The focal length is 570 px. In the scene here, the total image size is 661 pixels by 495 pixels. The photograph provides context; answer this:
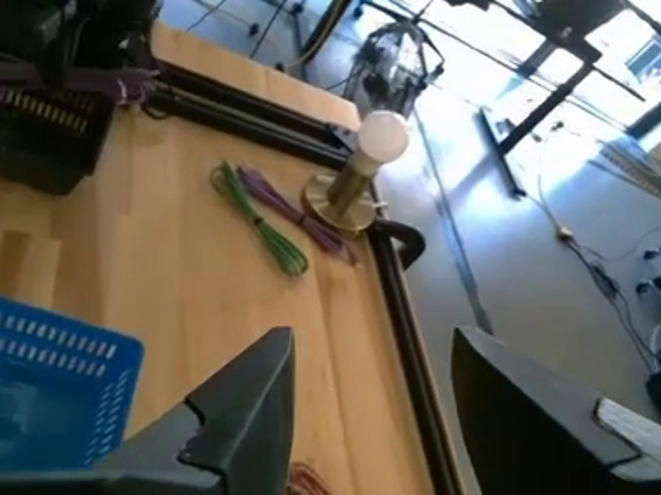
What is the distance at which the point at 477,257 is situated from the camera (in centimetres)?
267.0

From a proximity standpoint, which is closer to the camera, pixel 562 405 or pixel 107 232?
pixel 562 405

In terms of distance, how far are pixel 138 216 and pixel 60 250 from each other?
0.090 meters

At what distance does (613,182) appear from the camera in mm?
4326

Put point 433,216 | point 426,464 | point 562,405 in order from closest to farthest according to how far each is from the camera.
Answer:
point 562,405
point 426,464
point 433,216

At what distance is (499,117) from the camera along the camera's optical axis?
377.0 centimetres

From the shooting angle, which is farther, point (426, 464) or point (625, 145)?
point (625, 145)

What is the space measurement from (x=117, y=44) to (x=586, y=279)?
312.8cm

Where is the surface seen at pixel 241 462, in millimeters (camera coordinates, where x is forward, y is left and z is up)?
(64, 10, -25)

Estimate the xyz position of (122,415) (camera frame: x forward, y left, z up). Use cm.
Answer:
(37.5, 13.9, -11.3)

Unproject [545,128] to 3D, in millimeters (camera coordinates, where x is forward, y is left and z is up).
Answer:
(4162, -1578, 878)

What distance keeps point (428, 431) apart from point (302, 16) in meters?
3.009

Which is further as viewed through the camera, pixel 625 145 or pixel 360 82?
pixel 625 145

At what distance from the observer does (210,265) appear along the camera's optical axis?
572 mm

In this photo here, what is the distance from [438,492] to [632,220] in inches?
160.82

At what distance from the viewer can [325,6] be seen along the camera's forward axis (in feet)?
11.068

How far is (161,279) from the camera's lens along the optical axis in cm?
52.8

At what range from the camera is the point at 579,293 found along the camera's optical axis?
9.844ft

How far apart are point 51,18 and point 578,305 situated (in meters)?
2.972

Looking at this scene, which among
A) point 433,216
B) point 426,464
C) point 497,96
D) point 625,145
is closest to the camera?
point 426,464

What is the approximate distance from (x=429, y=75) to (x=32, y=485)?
139.80 inches

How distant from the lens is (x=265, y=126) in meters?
0.752

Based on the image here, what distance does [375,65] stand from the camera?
300.5 cm
